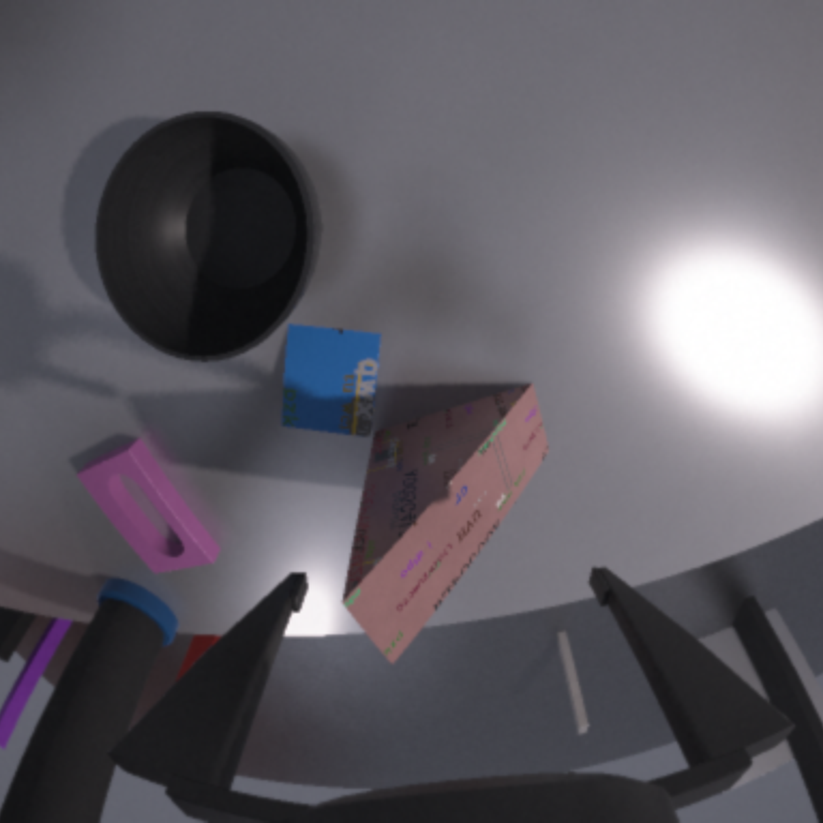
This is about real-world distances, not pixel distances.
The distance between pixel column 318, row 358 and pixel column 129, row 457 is 150mm.
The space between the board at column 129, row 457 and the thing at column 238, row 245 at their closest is 110mm.
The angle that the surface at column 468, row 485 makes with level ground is 52°.
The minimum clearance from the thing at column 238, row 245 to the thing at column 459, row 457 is 81mm.
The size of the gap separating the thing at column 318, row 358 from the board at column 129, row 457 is 113mm.
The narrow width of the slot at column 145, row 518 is 36mm.
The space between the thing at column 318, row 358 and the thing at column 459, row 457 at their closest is 4mm.
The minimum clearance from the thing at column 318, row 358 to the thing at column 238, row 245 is 20mm.
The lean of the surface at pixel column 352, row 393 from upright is 76°.
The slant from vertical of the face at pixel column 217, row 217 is 90°.
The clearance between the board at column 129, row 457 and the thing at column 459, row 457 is 155mm.
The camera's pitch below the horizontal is 62°.
